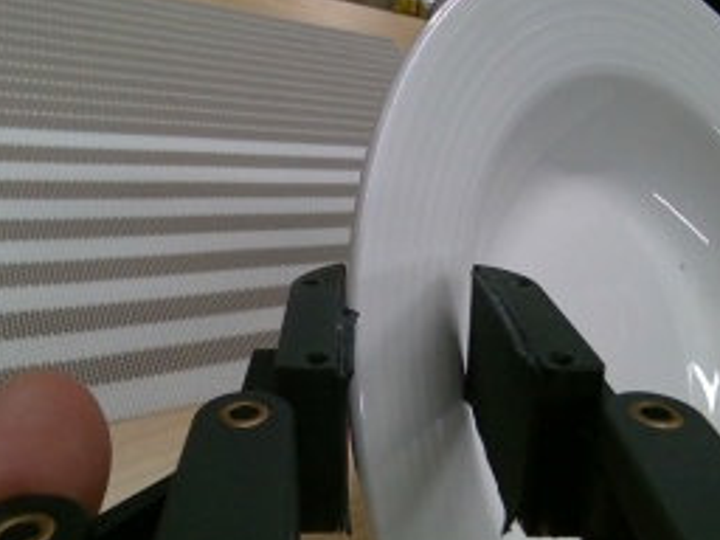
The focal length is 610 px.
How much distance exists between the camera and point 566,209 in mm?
167

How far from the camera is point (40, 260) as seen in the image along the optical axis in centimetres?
23.1

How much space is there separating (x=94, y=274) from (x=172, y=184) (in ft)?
0.23

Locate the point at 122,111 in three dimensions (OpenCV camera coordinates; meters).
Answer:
(-0.121, -0.081, 0.311)

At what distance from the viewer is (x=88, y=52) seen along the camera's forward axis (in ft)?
1.09

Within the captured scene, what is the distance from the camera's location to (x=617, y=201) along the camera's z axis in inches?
6.95

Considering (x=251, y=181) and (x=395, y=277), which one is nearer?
(x=395, y=277)

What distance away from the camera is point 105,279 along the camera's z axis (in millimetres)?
238

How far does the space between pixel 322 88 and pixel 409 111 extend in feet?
1.11

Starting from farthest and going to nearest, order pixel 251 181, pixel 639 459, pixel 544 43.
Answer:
pixel 251 181 > pixel 544 43 > pixel 639 459

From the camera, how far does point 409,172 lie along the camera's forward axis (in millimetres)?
98

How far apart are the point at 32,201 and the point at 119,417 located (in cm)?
10.4

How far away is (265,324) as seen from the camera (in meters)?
0.26

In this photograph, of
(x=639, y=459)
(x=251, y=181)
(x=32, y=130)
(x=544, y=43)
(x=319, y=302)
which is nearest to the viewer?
(x=639, y=459)

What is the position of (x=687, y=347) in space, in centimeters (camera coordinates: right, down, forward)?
(10.0, 2.4, 18.6)

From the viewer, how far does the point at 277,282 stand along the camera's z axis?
0.28 meters

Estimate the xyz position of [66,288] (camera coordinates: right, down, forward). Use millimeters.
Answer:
(-110, 7, 228)

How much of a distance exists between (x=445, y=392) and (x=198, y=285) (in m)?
0.18

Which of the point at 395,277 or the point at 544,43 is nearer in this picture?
the point at 395,277

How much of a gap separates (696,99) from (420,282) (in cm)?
12.3

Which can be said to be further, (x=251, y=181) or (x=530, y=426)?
(x=251, y=181)

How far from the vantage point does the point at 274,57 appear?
0.42 meters
